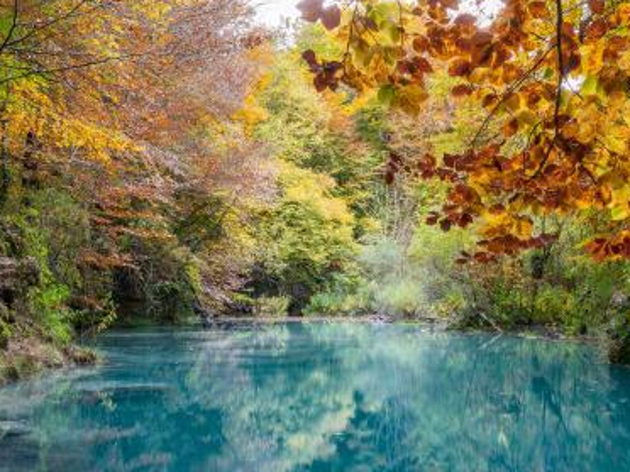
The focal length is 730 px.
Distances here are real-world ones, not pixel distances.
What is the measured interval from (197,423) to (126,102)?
557 centimetres

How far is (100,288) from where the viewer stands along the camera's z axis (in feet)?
45.0

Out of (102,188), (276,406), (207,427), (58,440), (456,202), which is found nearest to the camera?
(456,202)

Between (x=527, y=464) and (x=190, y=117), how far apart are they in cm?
993

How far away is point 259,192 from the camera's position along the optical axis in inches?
613

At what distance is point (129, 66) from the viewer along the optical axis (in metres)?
8.08

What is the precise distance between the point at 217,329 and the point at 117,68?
1096cm

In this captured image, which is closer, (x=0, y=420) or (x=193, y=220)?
(x=0, y=420)

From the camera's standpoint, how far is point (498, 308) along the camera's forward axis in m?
16.3

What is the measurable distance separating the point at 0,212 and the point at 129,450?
5.35 metres

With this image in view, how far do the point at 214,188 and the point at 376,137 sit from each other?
54.5 ft

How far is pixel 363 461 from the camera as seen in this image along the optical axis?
518 cm

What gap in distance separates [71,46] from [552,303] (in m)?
11.3

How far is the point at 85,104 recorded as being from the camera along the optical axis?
9.00 m

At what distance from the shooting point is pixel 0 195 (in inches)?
380

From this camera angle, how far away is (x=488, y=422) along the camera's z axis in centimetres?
668

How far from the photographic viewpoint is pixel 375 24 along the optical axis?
5.40 ft

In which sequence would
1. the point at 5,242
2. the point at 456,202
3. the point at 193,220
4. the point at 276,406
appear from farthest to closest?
the point at 193,220, the point at 5,242, the point at 276,406, the point at 456,202

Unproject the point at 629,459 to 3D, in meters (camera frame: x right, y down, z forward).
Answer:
(2.28, 1.62, 5.25)

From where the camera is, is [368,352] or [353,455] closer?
[353,455]

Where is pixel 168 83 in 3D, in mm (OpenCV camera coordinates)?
(-2165, -2255, 10942)

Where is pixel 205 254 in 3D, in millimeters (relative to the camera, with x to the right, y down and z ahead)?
(-2479, 425, 16737)

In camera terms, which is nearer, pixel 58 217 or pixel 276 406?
pixel 276 406
